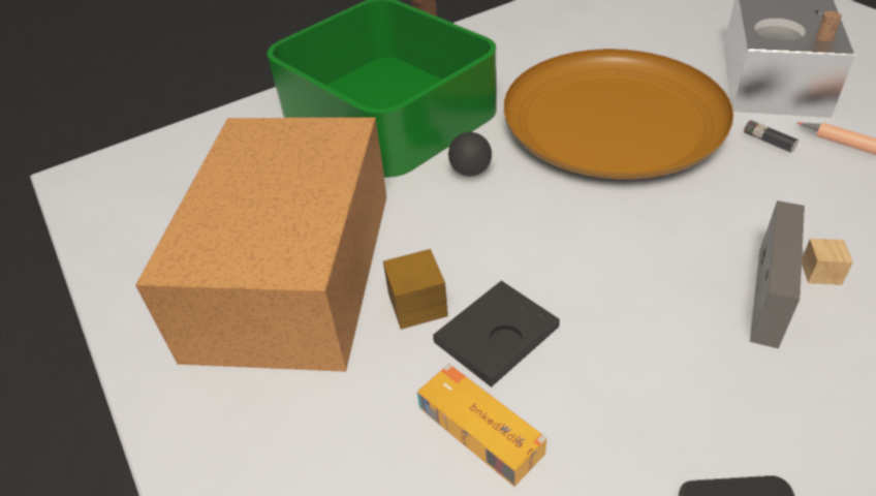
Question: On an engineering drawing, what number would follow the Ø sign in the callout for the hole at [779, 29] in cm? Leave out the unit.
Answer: 4.8

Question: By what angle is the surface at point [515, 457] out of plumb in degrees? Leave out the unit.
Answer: 89

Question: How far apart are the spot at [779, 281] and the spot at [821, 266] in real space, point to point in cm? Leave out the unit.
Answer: 8.0

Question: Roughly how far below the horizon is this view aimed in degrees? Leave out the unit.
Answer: 44

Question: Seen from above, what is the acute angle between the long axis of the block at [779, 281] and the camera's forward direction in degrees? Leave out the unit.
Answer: 25

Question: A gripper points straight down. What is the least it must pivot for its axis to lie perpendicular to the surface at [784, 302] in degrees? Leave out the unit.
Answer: 89

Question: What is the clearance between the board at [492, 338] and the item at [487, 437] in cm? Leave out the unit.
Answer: 1.6

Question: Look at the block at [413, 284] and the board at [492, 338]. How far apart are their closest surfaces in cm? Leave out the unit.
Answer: 1.0

